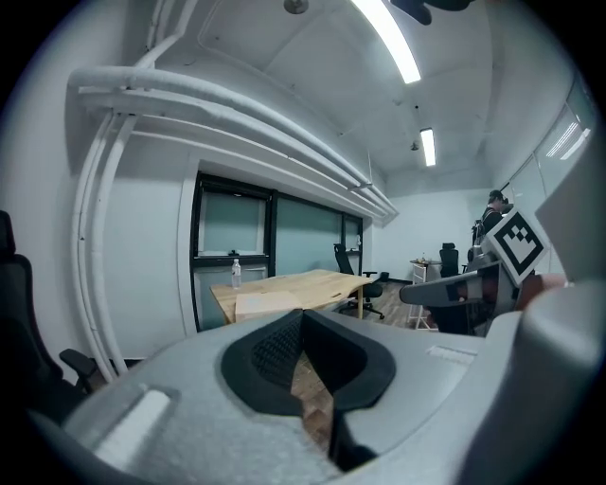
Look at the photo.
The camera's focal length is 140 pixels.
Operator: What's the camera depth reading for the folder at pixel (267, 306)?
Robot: Roughly 0.66 m.
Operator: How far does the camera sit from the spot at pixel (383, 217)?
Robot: Roughly 4.09 m.
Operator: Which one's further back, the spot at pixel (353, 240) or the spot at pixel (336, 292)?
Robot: The spot at pixel (353, 240).
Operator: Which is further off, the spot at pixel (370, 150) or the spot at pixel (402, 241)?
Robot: The spot at pixel (402, 241).
